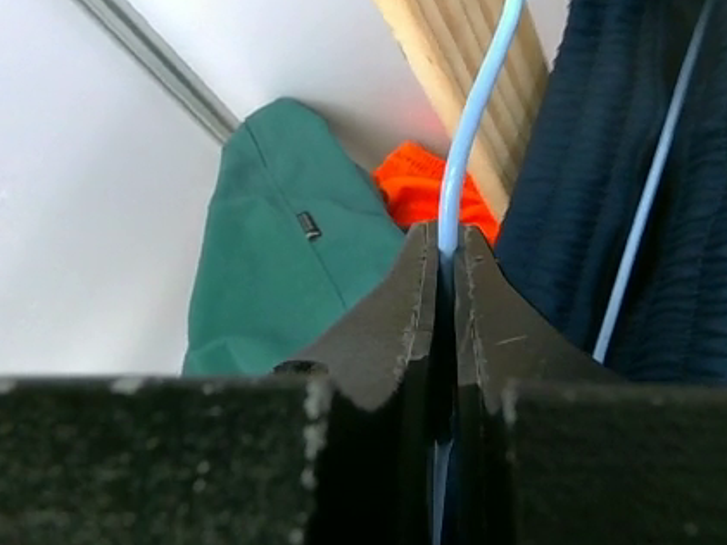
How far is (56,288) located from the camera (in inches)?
28.75

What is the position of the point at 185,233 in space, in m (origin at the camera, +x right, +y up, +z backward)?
(-0.210, 0.051, -0.843)

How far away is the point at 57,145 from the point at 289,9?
297 mm

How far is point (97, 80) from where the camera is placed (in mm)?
716

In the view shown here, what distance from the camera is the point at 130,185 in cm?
77.3

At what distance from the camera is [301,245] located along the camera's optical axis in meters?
0.570

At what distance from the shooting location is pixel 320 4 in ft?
1.724

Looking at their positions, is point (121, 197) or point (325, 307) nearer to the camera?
point (325, 307)

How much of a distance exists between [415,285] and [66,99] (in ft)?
2.236

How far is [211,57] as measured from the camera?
0.666m

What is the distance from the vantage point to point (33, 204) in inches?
27.30

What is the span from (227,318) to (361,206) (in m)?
0.142

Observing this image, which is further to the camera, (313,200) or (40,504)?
(313,200)

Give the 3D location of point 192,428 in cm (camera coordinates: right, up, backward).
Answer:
(-0.8, -0.8, -3.6)

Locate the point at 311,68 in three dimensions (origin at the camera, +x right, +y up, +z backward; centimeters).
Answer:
(-4.6, 18.6, -60.3)

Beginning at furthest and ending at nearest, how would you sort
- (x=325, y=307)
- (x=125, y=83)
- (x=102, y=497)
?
(x=125, y=83) > (x=325, y=307) > (x=102, y=497)

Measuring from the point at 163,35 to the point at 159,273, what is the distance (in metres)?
0.280

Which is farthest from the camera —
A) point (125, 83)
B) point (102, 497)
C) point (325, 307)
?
point (125, 83)

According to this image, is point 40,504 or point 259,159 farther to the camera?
point 259,159

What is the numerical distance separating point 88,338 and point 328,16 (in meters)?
0.447

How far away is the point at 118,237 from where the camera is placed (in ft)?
2.539

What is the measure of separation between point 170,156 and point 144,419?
0.809 m

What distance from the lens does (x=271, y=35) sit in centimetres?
58.8
